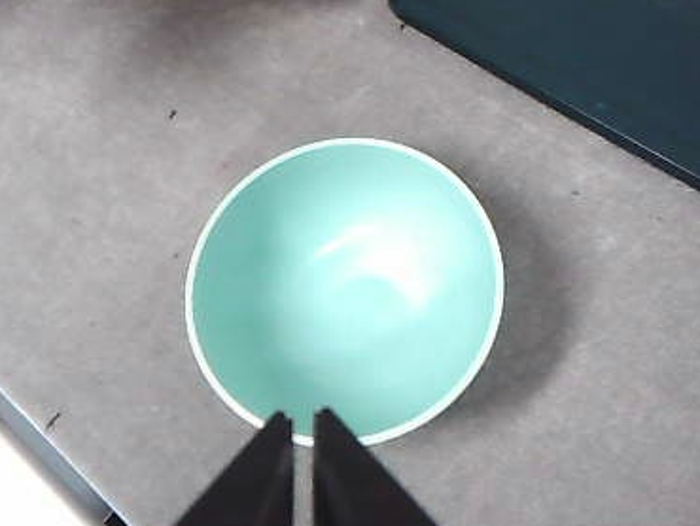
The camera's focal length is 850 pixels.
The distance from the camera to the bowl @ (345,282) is 37 cm.
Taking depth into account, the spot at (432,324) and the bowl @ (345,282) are 5 cm apart.
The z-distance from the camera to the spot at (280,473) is 10 cm.
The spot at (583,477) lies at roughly 33 cm from the camera.
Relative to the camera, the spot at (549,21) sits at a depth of 39 cm.
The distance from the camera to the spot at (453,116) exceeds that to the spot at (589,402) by 5 cm.
